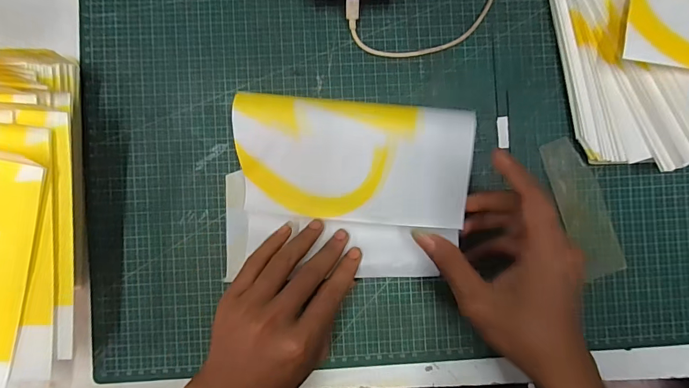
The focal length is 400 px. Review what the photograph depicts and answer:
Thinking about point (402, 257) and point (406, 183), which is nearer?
point (406, 183)

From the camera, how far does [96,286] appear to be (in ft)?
1.093

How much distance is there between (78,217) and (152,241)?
0.067 m

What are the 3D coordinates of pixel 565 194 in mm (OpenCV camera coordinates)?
(193, 0, 346)

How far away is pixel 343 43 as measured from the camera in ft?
1.136

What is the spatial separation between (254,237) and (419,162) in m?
0.153

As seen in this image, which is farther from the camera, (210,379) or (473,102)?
(473,102)

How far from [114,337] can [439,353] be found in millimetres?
275

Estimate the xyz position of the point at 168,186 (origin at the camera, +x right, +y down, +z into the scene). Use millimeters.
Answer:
(-150, -6, 336)

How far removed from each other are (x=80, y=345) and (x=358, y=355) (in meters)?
0.232

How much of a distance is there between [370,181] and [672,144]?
249mm

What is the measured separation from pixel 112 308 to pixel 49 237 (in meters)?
0.086

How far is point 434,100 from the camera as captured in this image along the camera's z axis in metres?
0.346

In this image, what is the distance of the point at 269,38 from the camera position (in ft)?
1.131

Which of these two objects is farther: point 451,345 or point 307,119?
point 451,345

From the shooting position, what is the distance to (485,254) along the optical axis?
325 mm

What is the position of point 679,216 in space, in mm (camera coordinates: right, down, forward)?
(297, 20, 351)

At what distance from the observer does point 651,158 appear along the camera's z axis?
326mm

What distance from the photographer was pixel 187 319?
333 millimetres

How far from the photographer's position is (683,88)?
31.9 cm

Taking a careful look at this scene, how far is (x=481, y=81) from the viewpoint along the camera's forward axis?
0.349m
